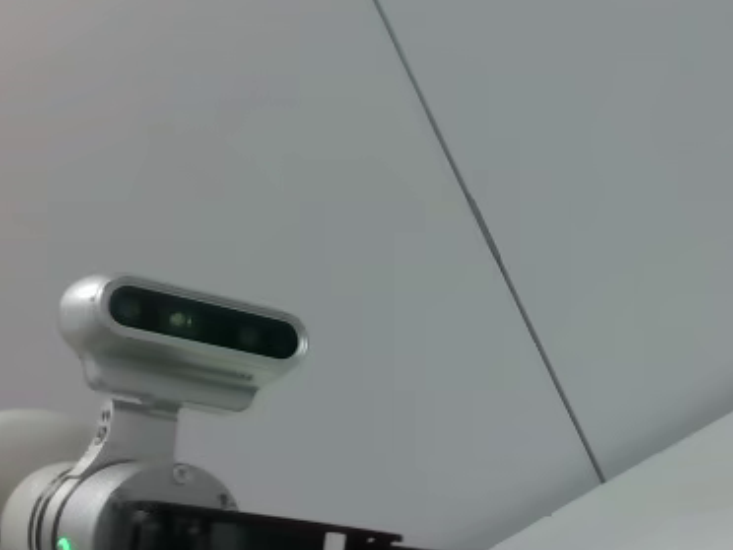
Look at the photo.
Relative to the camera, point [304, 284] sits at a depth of 0.852 metres.
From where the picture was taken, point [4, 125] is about 0.812 metres away.
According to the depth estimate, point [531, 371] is 0.886 metres from the camera.
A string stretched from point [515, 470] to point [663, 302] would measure 0.171 metres.
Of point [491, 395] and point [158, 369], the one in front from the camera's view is point [158, 369].
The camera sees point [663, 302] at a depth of 0.900 metres.
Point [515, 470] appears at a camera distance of 0.886 metres.
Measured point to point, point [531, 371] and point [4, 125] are 0.406 metres apart.
